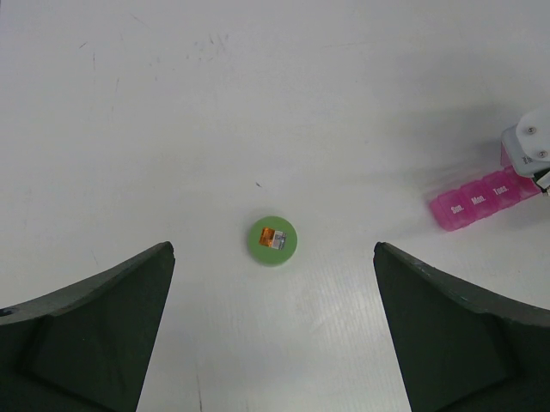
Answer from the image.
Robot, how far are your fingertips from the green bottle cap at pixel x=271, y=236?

18.3 cm

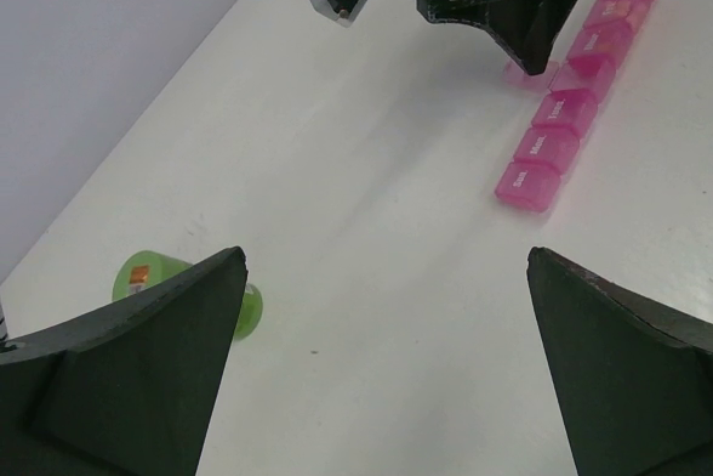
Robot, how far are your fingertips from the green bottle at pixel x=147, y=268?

24.7 cm

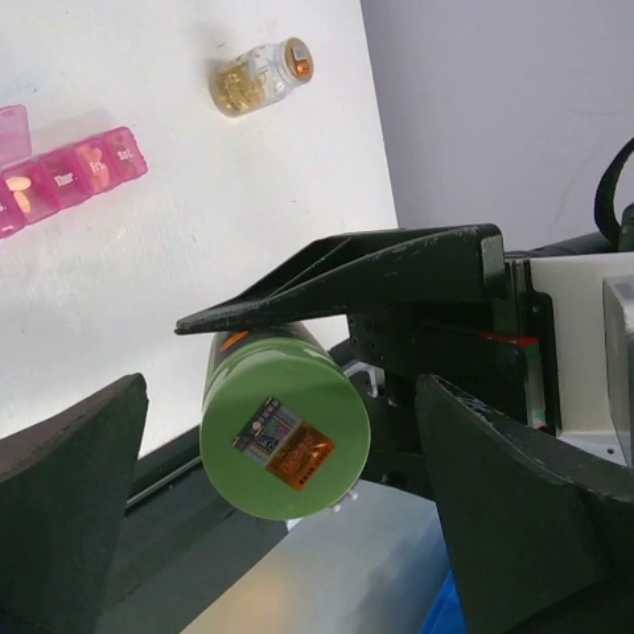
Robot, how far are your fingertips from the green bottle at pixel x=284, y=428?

1.2 cm

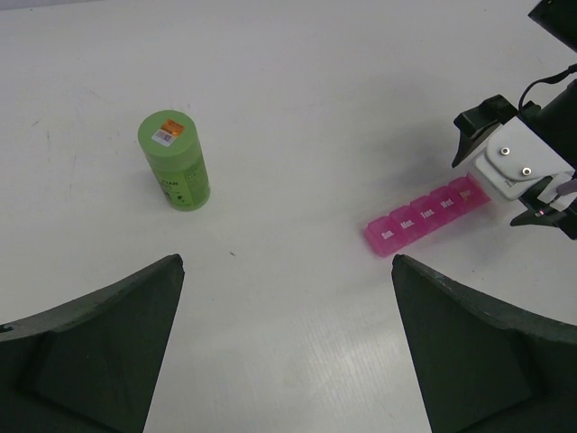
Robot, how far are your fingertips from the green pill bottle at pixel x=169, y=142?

19.7 cm

